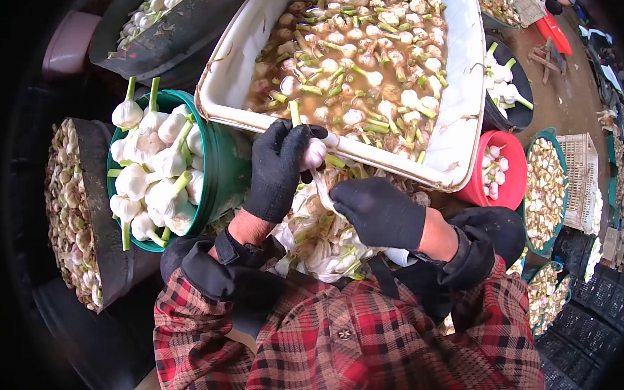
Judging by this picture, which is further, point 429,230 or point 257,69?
point 257,69

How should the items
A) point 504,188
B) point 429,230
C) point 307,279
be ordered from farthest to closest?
point 504,188
point 307,279
point 429,230

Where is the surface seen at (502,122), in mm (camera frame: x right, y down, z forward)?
(476, -191, 349)

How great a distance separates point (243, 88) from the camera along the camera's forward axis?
40.3cm

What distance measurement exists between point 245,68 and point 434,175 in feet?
1.375

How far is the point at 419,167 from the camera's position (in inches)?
11.84

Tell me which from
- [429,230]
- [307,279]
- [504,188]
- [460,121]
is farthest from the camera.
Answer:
[504,188]

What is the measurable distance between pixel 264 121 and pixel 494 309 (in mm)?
377

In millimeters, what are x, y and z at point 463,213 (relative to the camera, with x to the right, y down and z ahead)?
(297, 36, 339)

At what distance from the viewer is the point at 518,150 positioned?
0.405 m

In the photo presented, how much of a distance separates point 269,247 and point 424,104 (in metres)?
0.449

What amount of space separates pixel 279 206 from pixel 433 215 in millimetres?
175

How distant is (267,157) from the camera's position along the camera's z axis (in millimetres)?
214

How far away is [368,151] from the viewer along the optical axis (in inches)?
11.59

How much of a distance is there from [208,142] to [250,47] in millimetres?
229

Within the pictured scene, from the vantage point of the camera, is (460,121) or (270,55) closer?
(460,121)

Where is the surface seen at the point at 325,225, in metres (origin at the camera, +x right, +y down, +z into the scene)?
(0.023, 0.054, 0.368)

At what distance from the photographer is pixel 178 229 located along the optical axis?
1.083 ft

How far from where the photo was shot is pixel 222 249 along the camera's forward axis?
0.214 meters

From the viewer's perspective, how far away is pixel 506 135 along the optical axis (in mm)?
436

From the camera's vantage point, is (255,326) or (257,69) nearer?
(255,326)

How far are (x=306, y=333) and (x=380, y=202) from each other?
0.596 feet

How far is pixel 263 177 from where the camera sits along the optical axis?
0.686ft
